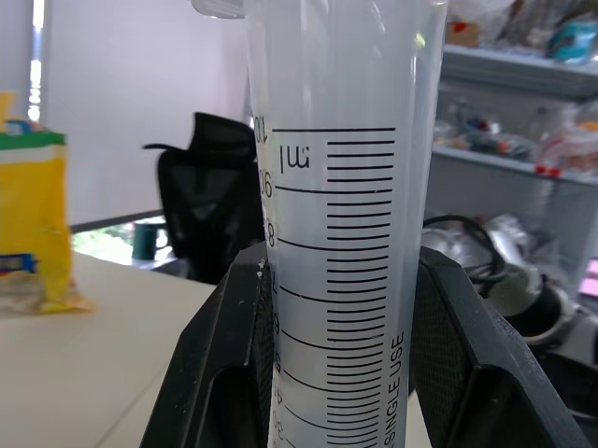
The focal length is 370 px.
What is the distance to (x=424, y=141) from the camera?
0.226ft

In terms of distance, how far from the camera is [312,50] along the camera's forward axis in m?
0.063

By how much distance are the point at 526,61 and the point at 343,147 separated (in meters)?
1.444

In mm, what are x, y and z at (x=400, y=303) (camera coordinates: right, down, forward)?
(21, 16, 77)

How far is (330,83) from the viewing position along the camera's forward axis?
6.3 centimetres

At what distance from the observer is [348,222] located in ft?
0.223

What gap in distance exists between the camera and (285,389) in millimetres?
88

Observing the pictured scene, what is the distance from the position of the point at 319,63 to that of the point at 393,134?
18 millimetres

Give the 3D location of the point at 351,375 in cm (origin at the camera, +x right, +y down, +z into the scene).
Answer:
(1.1, 3.2, 7.9)

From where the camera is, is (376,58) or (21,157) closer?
(376,58)

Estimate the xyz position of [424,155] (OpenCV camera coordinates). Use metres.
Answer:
(0.024, -0.014, 0.070)

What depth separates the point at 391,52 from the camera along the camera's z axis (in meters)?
0.062

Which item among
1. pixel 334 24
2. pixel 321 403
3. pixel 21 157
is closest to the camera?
pixel 334 24

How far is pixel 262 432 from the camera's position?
0.219 feet

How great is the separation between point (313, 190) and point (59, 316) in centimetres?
57.0

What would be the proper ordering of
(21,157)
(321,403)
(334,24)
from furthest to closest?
(21,157) > (321,403) > (334,24)

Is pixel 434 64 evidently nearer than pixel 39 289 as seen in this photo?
Yes

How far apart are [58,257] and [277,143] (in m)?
0.526

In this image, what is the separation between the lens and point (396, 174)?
67mm

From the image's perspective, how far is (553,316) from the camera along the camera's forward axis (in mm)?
322

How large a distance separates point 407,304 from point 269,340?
3.1cm

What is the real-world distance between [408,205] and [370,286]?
0.017 m

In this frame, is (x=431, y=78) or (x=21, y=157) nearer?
(x=431, y=78)
